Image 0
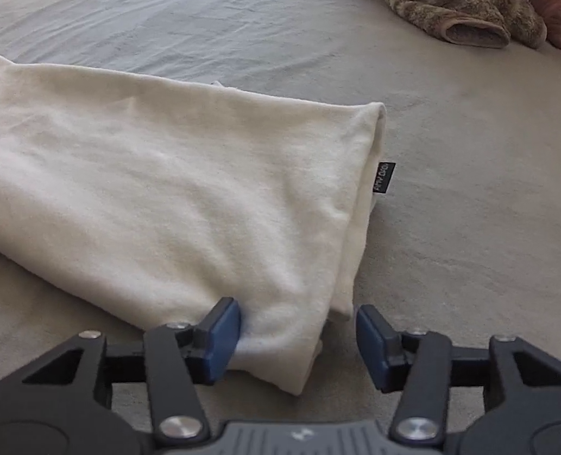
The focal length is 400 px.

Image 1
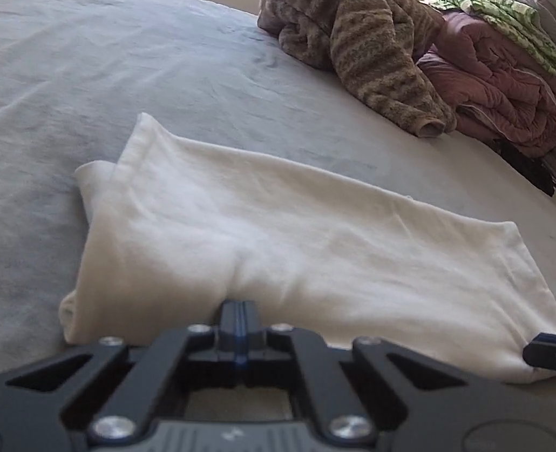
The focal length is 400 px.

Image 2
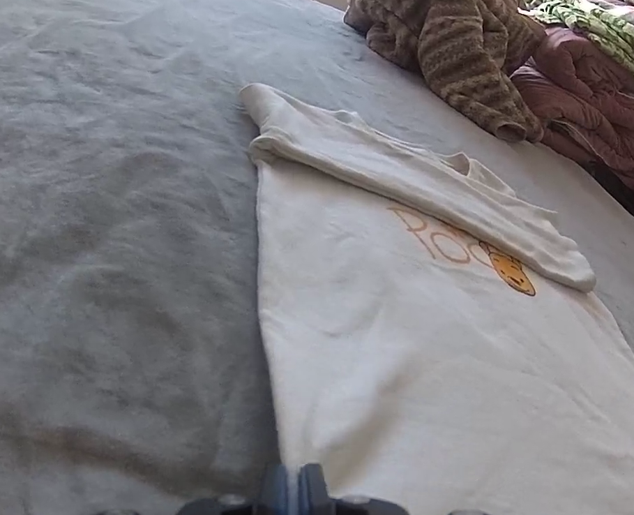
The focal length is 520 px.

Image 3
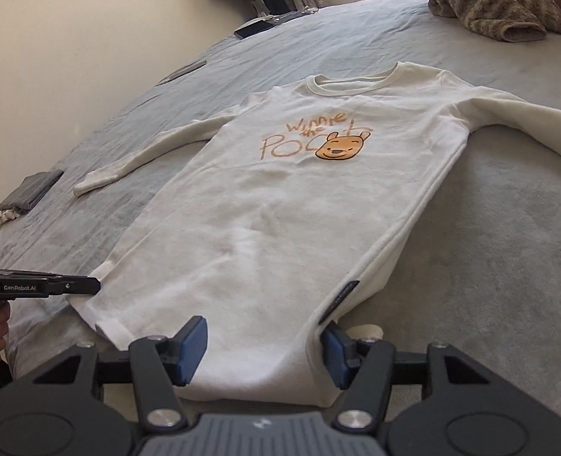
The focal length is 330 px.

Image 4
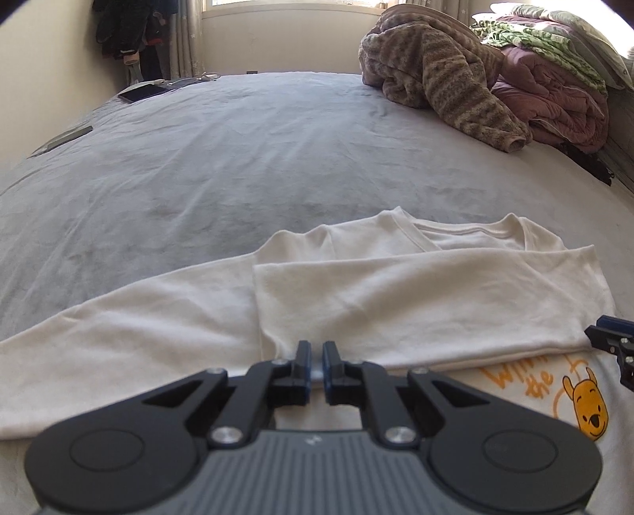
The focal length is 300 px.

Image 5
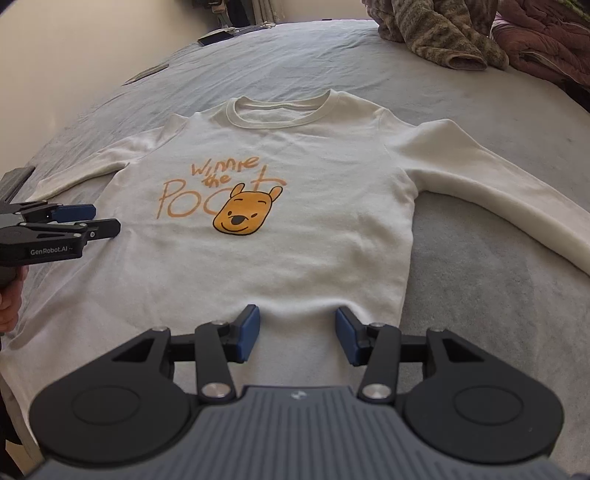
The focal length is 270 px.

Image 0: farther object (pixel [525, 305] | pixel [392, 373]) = pixel [525, 305]
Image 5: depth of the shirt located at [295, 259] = 18.6 cm
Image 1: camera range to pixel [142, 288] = 14.4 cm
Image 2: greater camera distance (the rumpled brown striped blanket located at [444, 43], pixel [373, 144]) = the rumpled brown striped blanket located at [444, 43]
